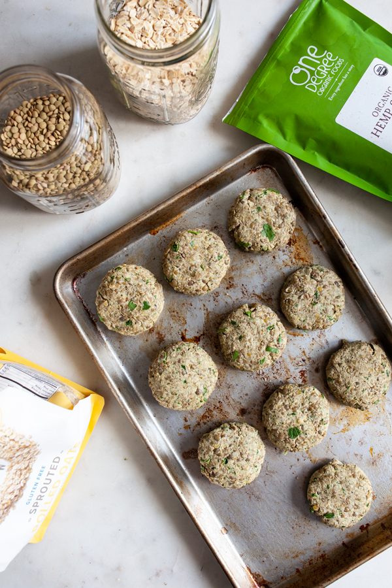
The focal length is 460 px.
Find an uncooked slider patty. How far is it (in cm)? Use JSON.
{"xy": [129, 299], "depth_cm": 44.1}
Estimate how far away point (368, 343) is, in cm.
45.8
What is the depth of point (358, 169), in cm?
46.7
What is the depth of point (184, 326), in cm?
46.9
